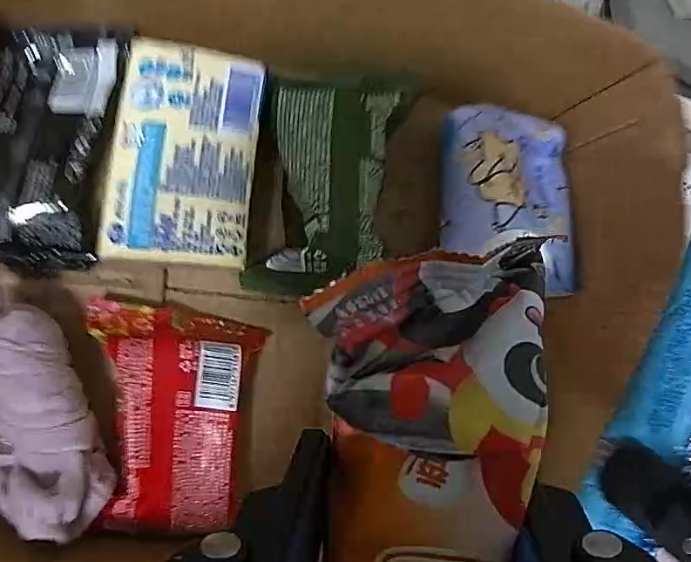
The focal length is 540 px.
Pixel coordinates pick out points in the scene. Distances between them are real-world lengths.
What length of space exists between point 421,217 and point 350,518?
19.6 centimetres

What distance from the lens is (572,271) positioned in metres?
0.249

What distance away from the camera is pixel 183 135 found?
0.660 ft

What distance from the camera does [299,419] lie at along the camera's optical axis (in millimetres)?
250

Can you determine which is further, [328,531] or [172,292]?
[172,292]

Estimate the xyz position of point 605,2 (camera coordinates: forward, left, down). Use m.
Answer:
(0.749, -0.429, -0.486)

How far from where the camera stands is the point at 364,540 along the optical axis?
8.9 cm

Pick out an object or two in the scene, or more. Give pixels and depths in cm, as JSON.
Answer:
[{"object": "orange panda snack bag", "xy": [445, 407], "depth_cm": 9.0}, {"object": "rolled pink cloth", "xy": [37, 407], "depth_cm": 18.5}]

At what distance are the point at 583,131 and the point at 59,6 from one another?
26.8 cm

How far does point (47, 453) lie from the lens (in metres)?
0.185

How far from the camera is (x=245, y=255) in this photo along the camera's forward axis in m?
0.219

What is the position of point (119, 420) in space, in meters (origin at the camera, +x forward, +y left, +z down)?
(0.206, 0.096, 0.057)

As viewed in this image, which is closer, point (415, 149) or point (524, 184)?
point (524, 184)

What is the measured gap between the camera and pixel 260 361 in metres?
0.248

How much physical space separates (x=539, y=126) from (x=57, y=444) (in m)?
0.268

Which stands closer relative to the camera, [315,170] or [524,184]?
[315,170]

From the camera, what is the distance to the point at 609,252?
234mm

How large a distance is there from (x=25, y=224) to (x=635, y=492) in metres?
0.246
